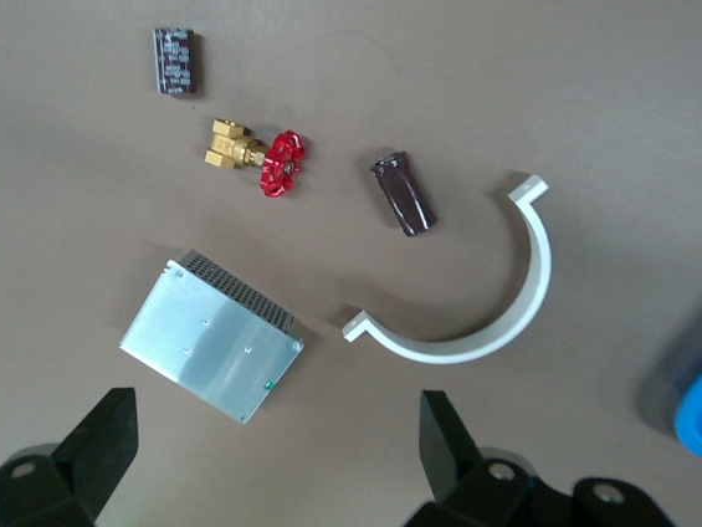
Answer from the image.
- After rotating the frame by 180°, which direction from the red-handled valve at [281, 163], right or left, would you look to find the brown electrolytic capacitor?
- Left.
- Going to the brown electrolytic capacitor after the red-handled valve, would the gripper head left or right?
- Right.
